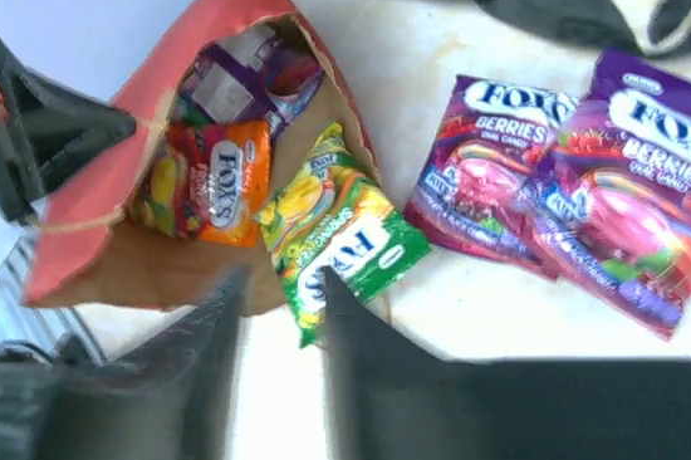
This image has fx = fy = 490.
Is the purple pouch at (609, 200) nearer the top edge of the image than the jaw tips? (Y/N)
Y.

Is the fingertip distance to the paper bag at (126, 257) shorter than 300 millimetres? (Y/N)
N

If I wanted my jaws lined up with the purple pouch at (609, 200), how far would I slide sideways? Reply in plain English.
214 millimetres to the right, roughly.

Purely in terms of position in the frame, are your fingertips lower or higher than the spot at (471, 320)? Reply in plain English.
In the frame, the fingertips appear higher than the spot at (471, 320).

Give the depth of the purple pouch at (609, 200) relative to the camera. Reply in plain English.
I'd say 326 millimetres.

